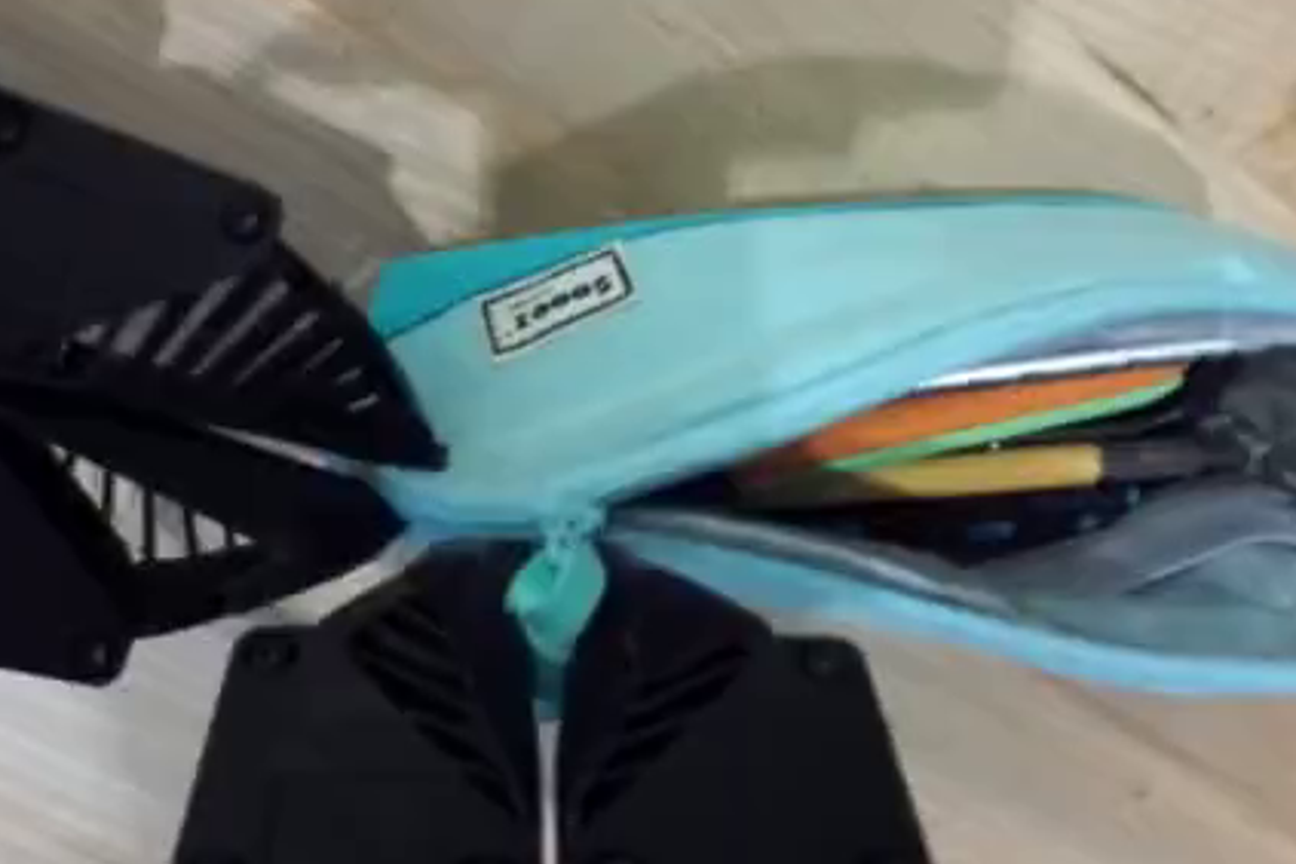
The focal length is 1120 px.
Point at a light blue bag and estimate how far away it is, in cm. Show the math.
Pixel: (626, 353)
Edges: (900, 629), (922, 204)
Apparent span = √((922 − 900)² + (629 − 204)²) = 426 px
True span ≈ 8.6 cm
Depth = focal length × true span ÷ apparent span = 1120 × 8.6 ÷ 426 = 22.6 cm
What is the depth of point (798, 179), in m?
0.277
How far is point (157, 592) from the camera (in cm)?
19.4
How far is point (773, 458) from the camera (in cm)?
26.3
